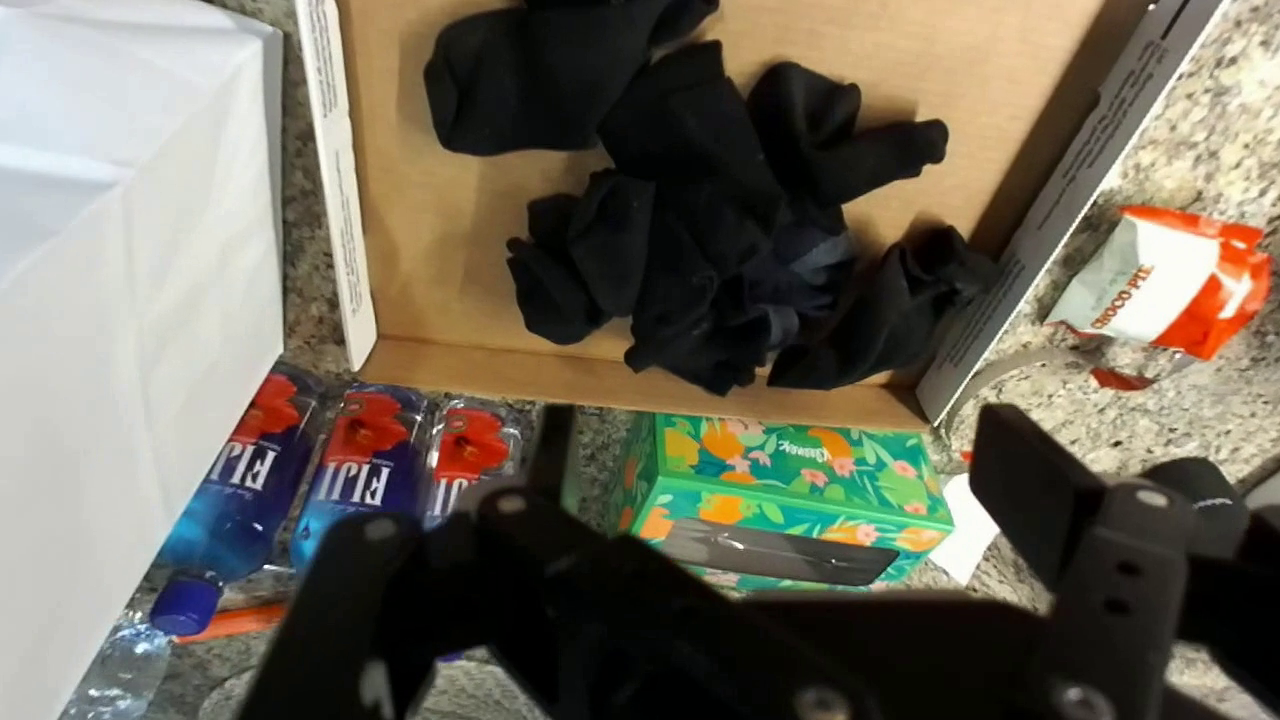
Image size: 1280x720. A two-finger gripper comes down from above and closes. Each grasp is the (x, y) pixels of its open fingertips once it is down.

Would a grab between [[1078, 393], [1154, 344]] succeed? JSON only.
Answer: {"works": true}

